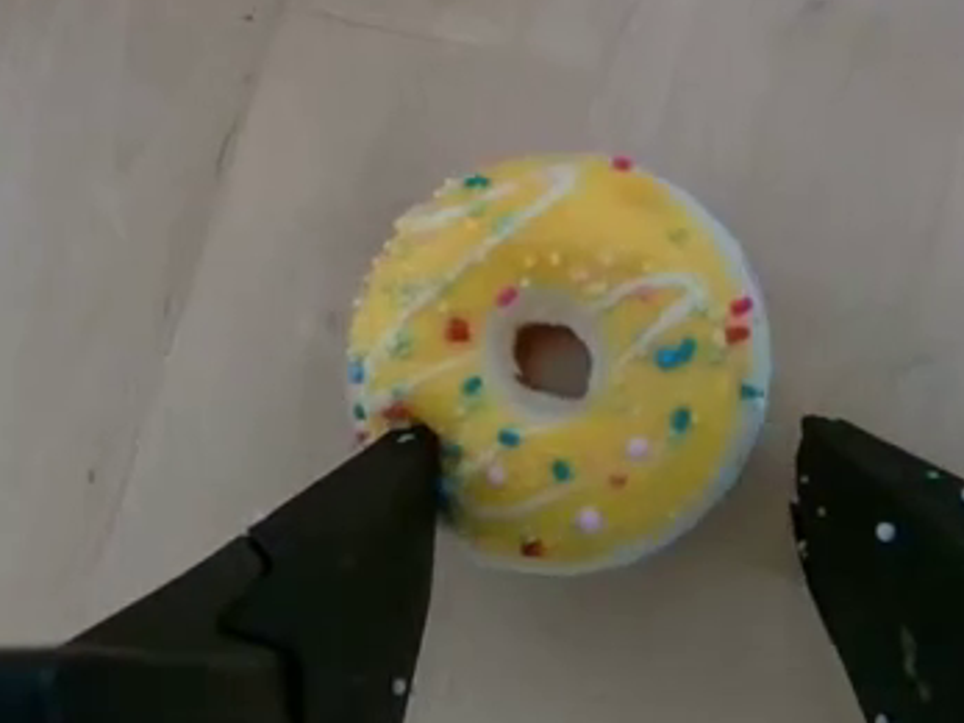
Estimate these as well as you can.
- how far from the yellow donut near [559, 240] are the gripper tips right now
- 2.7 cm
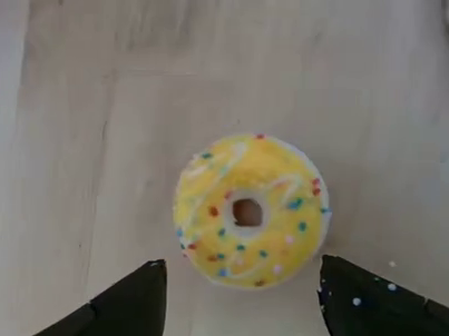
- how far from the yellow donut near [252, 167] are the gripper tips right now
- 3.0 cm
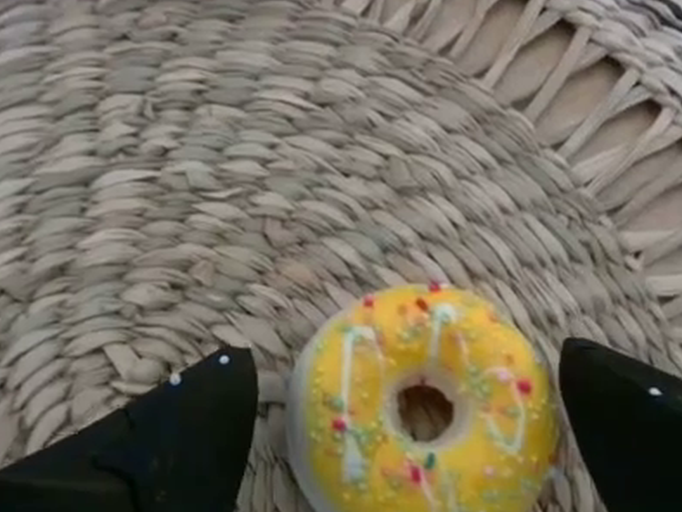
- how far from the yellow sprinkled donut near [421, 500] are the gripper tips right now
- 2.9 cm
